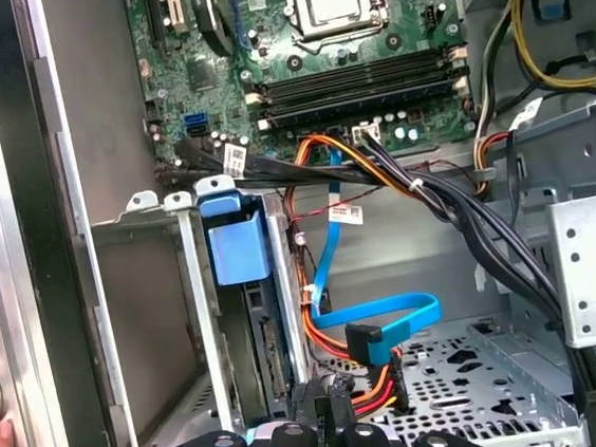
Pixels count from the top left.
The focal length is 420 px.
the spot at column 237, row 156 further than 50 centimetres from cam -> No.
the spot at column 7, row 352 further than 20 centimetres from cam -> Yes.
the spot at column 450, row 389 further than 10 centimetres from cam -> Yes.
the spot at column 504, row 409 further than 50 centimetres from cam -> No.
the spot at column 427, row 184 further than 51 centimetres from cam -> No.
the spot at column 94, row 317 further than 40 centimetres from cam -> No.
